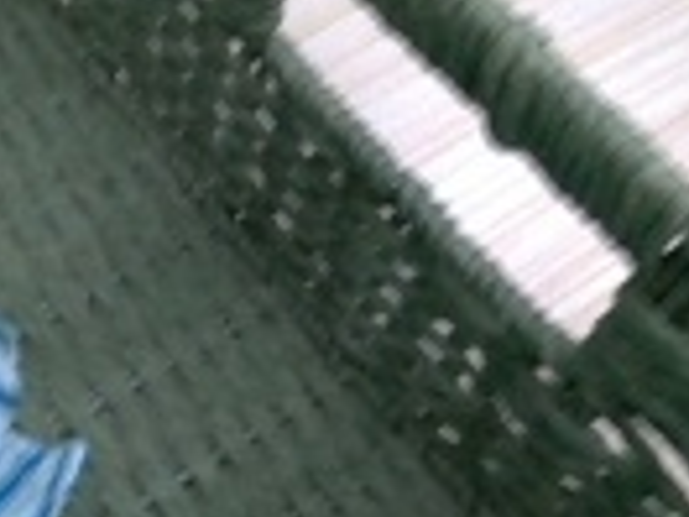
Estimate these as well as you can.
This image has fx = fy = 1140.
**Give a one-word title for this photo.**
Basket

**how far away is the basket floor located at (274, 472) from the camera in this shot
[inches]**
9.5 in

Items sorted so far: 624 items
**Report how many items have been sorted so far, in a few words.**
624 items

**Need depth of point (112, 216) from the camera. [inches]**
10.6 in

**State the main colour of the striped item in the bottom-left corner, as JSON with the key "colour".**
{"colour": "blue"}

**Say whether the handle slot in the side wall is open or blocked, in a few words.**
open, see-through

